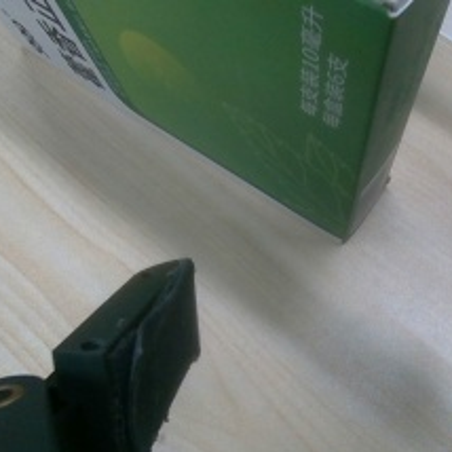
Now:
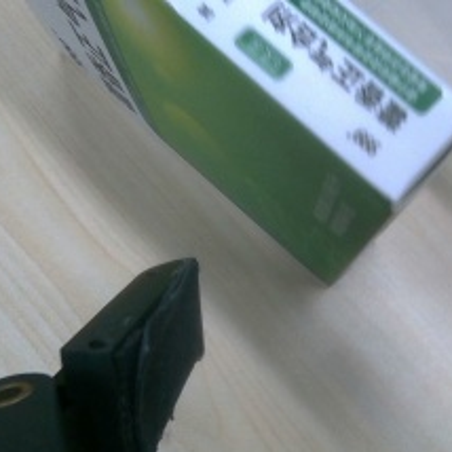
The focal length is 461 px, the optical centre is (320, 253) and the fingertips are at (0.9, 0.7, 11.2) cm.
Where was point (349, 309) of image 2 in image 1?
[370, 264]
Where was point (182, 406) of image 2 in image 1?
[191, 399]
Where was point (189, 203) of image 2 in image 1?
[173, 177]
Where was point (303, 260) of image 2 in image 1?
[308, 216]
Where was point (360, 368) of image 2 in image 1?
[394, 330]
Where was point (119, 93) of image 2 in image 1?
[84, 69]
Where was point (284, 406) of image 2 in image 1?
[311, 385]
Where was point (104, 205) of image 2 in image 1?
[81, 192]
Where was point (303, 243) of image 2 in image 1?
[304, 198]
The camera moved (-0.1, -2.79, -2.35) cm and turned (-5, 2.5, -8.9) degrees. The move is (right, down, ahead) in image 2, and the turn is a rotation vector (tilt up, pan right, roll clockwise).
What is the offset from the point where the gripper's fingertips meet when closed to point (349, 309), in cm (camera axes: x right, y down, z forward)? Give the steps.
Match in image 1: (370, 264)
Lens distortion: small
Without the rotation = (370, 264) rotated by (5, -2.5, 8.9) degrees = (351, 230)
Shift in y = 230 - 309 = -79 px
Pixels from centre = 230 - 253 = -23 px
Depth = (focal length * move down - pixels from centre * move ahead) / shift = (461 * (-2.79) - (-23) * (-2.35)) / (-79) = (-1286.19 - 54.05) / (-79) = -1340.24 / (-79) = 17.0 cm
Right of the camera = (x - centre x) * depth / focal length = (349 - 320) * 17.0 / 461 = 1.1 cm
Down from the camera = (y - centre y) * depth / focal length = (309 - 253) * 17.0 / 461 = 2.1 cm
Offset = (right, down, depth) - fingertips = (1.1, 2.1, 17.0) - (0.9, 0.7, 11.2) = (0.2, 1.4, 5.8) cm
If I closed now, would that point be between the fingertips? no
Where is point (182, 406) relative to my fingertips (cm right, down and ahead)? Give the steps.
Match in image 1: (191, 399)
Lens distortion: small
Without the rotation = (191, 399) rotated by (5, -2.5, 8.9) degrees = (154, 335)
Shift in y = 335 - 406 = -71 px
Pixels from centre = 335 - 253 = 82 px
Depth = (focal length * move down - pixels from centre * move ahead) / shift = (461 * (-2.79) - 82 * (-2.35)) / (-71) = (-1286.19 - (-192.7)) / (-71) = -1093.49 / (-71) = 15.4 cm
Right of the camera = (x - centre x) * depth / focal length = (182 - 320) * 15.4 / 461 = -4.6 cm
Down from the camera = (y - centre y) * depth / focal length = (406 - 253) * 15.4 / 461 = 5.1 cm
Offset = (right, down, depth) - fingertips = (-4.6, 5.1, 15.4) - (0.9, 0.7, 11.2) = (-5.5, 4.4, 4.2) cm
If I closed now, would that point be between the fingertips? no
